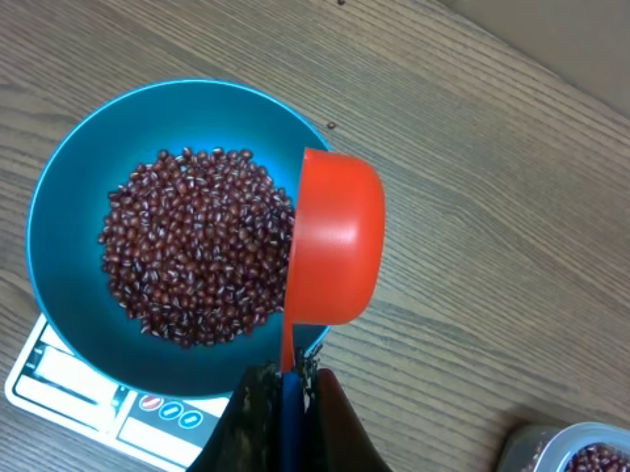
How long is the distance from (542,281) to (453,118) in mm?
158

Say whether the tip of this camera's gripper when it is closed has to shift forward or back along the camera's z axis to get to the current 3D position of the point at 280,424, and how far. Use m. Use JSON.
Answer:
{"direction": "back", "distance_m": 0.027}

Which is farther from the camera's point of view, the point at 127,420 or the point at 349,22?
the point at 349,22

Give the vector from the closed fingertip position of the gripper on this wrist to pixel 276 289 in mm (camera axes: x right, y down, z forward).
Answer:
(-22, -1, 176)

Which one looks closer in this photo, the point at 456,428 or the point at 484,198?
the point at 456,428

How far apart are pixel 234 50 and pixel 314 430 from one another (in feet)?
1.09

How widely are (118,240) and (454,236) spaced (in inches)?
10.02

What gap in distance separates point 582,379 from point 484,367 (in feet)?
0.29

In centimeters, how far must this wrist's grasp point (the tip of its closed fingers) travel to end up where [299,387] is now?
1.2

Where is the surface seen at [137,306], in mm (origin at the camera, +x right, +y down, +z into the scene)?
(-108, 43, 256)

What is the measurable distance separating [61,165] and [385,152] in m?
0.24

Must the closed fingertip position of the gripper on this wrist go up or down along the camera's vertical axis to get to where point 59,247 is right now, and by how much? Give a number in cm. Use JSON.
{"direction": "up", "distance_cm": 2.8}

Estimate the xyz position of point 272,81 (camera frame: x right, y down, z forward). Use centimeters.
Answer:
(-3.5, -12.4, 34.2)

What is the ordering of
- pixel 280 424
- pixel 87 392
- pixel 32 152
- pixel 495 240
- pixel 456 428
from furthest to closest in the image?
pixel 495 240
pixel 456 428
pixel 32 152
pixel 87 392
pixel 280 424

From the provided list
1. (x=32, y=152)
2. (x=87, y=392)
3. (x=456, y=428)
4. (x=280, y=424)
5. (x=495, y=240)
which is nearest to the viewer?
(x=280, y=424)

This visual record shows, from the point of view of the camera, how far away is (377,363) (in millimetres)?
329

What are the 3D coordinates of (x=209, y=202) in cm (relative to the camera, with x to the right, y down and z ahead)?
(-6.7, -2.1, 26.7)

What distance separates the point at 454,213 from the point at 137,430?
0.29m

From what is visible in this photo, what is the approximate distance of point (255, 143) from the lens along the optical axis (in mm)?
275

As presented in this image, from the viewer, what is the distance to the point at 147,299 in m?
0.25

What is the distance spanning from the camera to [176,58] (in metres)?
0.33

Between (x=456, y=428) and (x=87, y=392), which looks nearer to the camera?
(x=87, y=392)

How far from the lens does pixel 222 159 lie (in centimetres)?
27.9

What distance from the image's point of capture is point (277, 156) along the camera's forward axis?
278mm

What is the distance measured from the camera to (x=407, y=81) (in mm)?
364

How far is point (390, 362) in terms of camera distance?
331 millimetres

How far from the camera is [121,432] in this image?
27.6 centimetres
